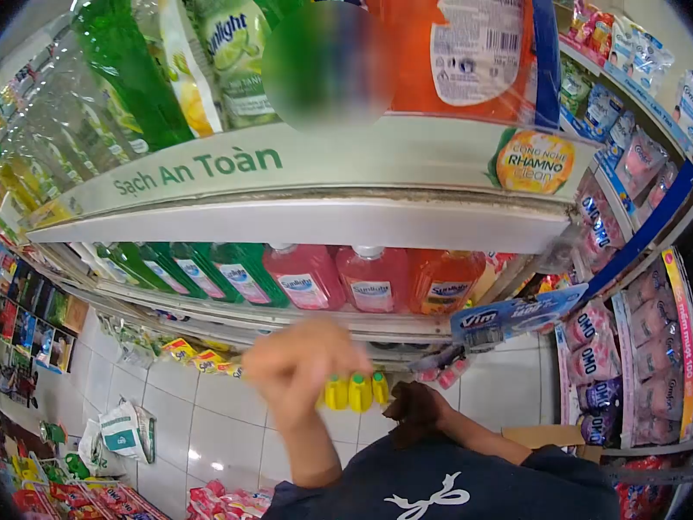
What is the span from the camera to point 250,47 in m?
0.115

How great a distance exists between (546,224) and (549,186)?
0.028 metres

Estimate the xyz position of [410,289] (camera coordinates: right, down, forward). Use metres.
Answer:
(0.101, 0.047, 0.410)

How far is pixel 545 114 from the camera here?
109mm

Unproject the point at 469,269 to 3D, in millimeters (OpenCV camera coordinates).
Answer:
(158, 11, 319)

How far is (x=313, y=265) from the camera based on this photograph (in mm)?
361

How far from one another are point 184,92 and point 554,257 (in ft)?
1.005

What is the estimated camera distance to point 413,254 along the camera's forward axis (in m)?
0.359

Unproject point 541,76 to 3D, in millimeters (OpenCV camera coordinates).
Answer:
(122, -115, 103)

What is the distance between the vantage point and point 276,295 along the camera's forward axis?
50.4 centimetres

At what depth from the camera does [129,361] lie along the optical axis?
1213mm

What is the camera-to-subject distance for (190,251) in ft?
1.326

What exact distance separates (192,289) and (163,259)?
0.120 metres

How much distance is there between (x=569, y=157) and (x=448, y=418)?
45.4 centimetres

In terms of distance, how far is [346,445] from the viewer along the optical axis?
1.118 meters

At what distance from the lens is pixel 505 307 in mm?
248
